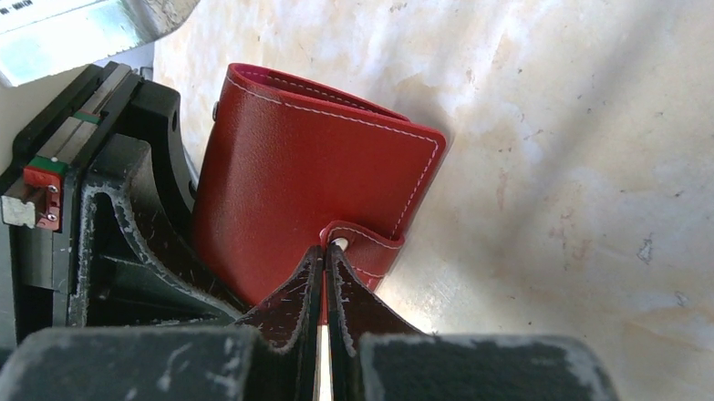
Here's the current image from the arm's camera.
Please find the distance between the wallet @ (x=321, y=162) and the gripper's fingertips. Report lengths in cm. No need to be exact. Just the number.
4

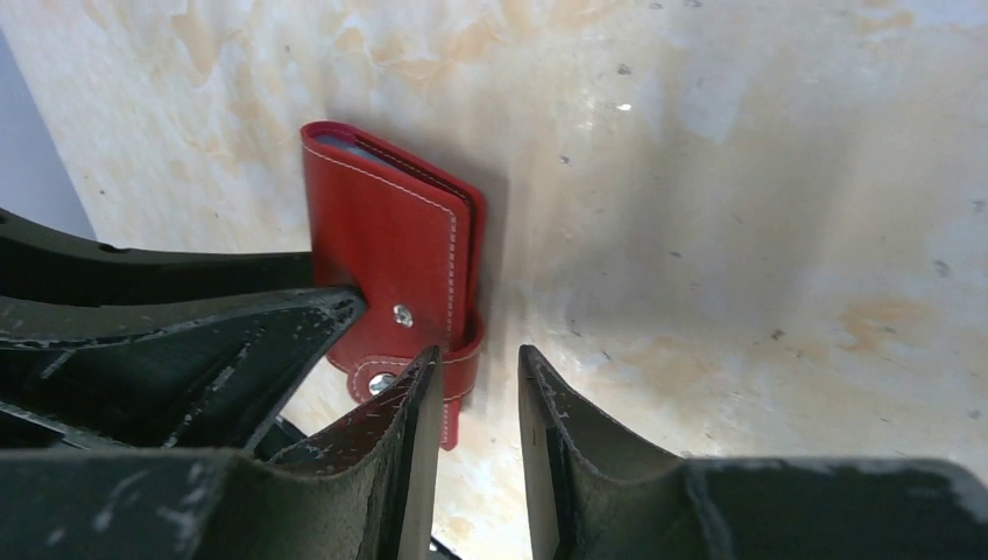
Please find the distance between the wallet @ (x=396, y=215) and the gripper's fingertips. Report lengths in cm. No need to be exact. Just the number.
5

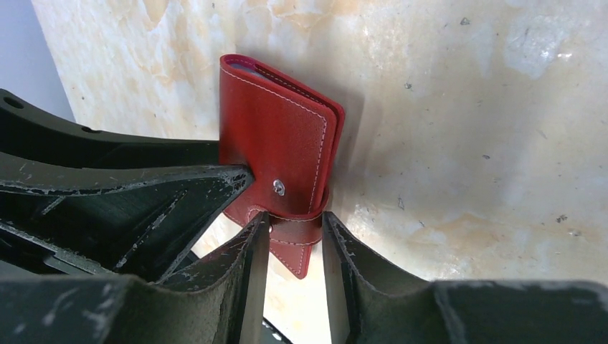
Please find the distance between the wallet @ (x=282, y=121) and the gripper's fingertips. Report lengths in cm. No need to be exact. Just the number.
5

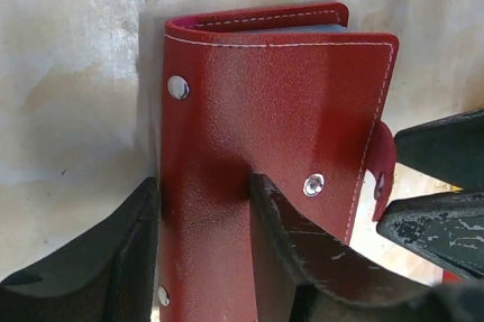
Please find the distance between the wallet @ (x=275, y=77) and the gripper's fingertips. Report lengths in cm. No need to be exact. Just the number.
4

